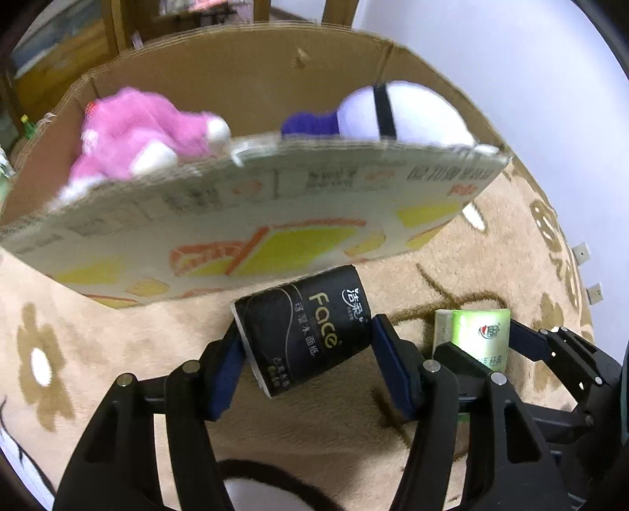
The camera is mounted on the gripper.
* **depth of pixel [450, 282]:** 16.9 cm
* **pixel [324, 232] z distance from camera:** 10.8 cm
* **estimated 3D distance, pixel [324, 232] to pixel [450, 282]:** 12.5 cm
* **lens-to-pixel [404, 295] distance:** 16.2 cm
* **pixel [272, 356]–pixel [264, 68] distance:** 19.1 cm
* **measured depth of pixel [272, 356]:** 9.4 cm
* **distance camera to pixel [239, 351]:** 9.5 cm
